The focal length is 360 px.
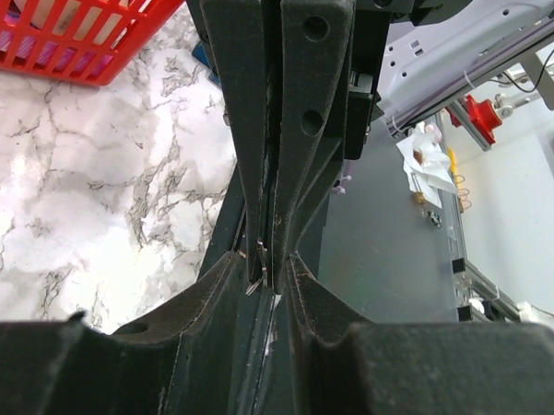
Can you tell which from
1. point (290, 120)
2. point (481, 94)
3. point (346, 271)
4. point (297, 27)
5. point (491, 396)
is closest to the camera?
point (491, 396)

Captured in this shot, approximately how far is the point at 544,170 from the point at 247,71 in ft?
9.688

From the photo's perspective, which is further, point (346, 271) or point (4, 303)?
point (346, 271)

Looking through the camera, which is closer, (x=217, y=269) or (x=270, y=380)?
(x=217, y=269)

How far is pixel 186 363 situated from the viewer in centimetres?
6.6

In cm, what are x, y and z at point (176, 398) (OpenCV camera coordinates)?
(-1.7, 3.3, 6.0)

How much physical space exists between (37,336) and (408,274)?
2.172 feet

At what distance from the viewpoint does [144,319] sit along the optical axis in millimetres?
80

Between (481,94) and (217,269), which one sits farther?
(481,94)

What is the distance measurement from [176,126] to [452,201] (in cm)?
76.2

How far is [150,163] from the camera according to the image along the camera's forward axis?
14.72 inches

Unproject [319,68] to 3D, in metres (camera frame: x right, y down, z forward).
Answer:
(0.014, -0.046, 0.121)

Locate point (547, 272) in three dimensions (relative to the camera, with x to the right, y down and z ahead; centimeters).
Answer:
(161.6, 39.1, 212.7)

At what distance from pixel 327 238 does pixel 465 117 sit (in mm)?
1110

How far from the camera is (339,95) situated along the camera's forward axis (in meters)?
0.145

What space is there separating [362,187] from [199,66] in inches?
13.26

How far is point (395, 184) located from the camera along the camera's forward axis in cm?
73.7

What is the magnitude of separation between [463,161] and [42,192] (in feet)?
10.261

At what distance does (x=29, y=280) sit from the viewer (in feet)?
0.868

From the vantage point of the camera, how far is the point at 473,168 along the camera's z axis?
2.802m

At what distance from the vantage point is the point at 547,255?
217.3 centimetres

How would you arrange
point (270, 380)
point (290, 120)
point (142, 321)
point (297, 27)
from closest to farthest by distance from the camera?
point (142, 321)
point (297, 27)
point (290, 120)
point (270, 380)

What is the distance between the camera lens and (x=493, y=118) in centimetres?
134.4
